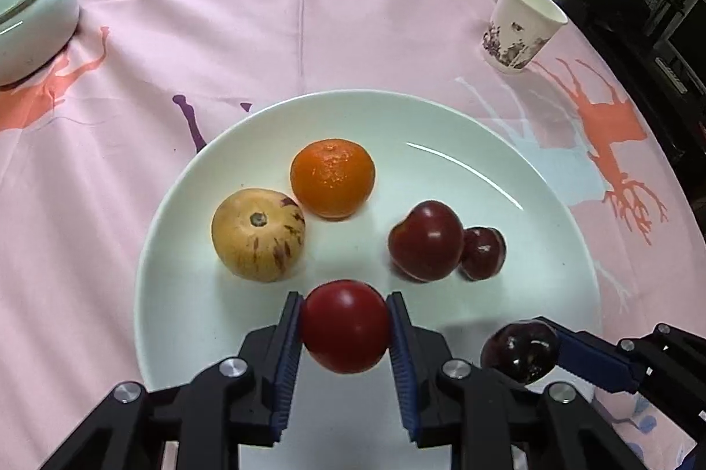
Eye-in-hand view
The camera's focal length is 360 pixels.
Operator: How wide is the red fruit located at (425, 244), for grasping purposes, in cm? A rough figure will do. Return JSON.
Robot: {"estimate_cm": 4}
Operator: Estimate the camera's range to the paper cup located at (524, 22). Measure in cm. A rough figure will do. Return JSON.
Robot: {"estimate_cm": 26}
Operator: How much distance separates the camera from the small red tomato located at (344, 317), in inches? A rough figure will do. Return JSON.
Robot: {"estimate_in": 4}
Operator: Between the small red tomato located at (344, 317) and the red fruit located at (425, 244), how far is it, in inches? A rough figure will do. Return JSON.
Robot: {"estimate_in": 3}
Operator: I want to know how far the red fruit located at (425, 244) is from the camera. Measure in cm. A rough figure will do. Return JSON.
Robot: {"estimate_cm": 17}
